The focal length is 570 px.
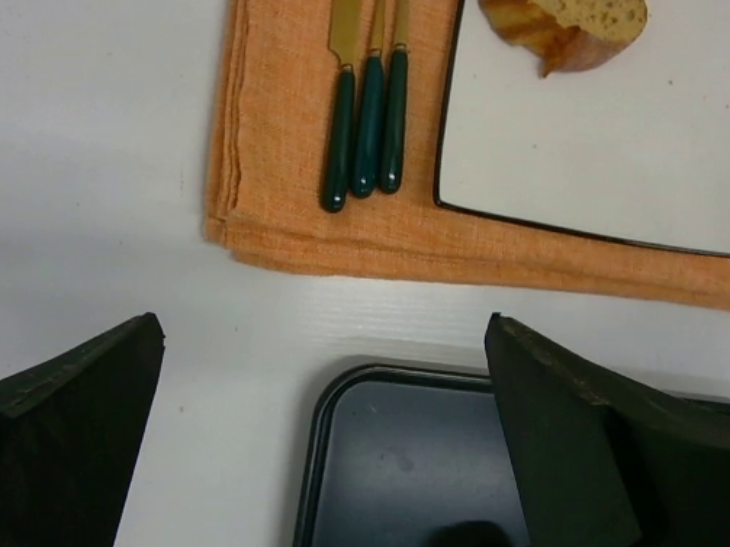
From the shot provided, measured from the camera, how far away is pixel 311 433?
1.129 ft

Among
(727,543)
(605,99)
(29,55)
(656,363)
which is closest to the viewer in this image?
(727,543)

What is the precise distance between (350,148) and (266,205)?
63 millimetres

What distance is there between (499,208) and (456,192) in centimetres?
3.0

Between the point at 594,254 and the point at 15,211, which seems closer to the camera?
the point at 15,211

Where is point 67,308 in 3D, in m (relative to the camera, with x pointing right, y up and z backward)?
(-0.171, -0.020, -0.321)

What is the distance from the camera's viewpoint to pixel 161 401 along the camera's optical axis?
339 millimetres

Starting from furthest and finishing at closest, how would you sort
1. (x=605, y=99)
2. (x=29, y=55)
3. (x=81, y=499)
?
1. (x=605, y=99)
2. (x=29, y=55)
3. (x=81, y=499)

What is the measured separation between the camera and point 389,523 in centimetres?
37.6

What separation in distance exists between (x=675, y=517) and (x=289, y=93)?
0.297 m

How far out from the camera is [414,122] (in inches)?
13.37

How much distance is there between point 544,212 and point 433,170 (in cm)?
7.4

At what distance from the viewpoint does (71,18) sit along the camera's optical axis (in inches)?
12.00

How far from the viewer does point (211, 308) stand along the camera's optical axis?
338mm

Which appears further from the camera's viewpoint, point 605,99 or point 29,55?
point 605,99

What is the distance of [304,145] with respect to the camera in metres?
0.328

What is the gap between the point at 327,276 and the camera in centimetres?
35.0

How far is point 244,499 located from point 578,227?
26.9 cm

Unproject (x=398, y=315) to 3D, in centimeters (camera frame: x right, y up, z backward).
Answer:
(2.1, -2.6, -36.2)

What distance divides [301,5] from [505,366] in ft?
0.867

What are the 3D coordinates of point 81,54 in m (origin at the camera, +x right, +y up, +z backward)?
(-0.159, 0.123, -0.308)

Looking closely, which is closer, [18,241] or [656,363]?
[18,241]

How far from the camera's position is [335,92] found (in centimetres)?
33.1
